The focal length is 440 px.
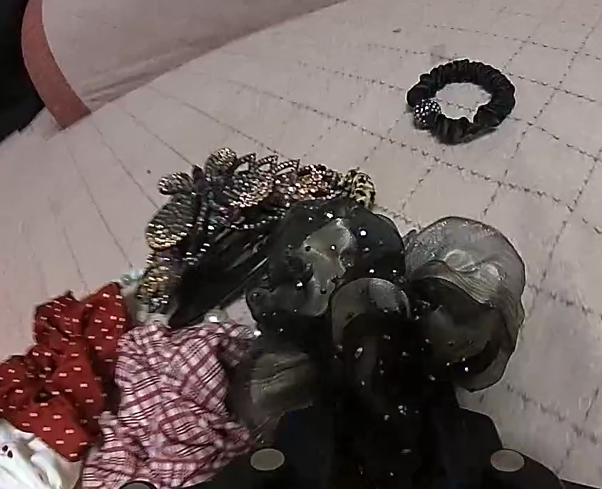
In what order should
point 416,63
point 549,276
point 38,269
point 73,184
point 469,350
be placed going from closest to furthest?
point 469,350
point 549,276
point 416,63
point 38,269
point 73,184

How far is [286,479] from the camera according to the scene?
7.6 cm

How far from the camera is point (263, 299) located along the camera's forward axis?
0.14 meters

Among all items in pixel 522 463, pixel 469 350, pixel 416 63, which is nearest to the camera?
pixel 522 463

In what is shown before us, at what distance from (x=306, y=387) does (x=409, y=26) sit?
254 mm

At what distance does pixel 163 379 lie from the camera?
0.14 metres

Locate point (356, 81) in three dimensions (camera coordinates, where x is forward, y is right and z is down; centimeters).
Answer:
(25.2, 3.1, -9.9)

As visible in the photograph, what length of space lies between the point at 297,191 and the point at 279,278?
0.176 ft

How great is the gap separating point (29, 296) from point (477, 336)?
309 mm

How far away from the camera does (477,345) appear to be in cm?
10.5

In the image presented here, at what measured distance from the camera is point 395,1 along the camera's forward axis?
12.33 inches

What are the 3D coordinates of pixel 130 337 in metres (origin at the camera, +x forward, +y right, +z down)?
(0.175, -0.074, 0.038)

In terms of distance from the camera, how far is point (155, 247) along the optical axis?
0.521 feet

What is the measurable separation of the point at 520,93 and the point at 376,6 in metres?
0.18

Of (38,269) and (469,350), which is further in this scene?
(38,269)

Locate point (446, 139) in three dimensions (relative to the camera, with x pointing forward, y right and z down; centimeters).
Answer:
(19.1, 6.6, -4.9)

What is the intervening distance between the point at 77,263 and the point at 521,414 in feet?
0.90

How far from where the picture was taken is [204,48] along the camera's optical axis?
42.9cm

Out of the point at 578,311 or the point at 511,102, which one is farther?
the point at 511,102

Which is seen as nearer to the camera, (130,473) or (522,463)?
(522,463)

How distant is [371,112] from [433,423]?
0.18 meters

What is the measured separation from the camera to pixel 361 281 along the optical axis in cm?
11.6

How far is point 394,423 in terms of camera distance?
0.09m
